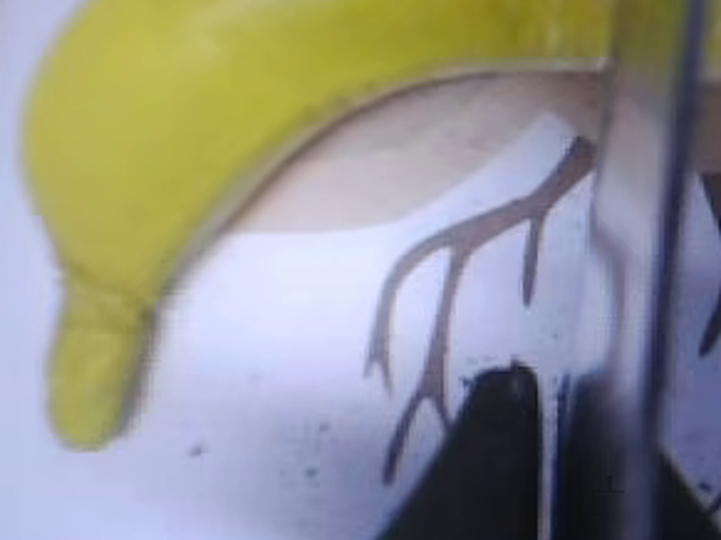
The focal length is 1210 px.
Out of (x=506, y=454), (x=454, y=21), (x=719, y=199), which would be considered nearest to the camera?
(x=506, y=454)

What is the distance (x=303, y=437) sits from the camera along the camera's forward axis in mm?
183

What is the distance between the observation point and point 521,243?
175mm

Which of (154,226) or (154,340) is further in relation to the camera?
(154,340)

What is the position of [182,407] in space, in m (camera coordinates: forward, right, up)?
(0.186, -0.025, -0.020)

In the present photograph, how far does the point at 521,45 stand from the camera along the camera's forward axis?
14.7 cm

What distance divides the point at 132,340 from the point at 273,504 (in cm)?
3.1

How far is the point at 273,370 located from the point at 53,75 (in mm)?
53

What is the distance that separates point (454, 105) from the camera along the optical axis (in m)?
0.175

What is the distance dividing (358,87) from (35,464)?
3.06 inches

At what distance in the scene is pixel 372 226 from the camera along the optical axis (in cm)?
17.9

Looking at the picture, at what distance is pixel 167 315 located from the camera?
0.608ft

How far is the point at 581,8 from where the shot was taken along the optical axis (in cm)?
14.3

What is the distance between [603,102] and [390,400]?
5.3cm

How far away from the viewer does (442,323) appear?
178mm

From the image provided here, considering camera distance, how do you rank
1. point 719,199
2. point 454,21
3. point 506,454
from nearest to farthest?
point 506,454, point 454,21, point 719,199

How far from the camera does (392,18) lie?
147 mm

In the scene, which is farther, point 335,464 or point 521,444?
point 335,464

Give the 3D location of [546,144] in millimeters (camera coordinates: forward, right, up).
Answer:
(173, 27, 18)

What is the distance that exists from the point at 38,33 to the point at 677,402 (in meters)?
0.109

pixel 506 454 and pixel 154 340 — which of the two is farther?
pixel 154 340

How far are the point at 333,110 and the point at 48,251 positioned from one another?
5.5 centimetres

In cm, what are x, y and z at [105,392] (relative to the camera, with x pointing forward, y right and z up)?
(17.9, -3.5, -1.7)
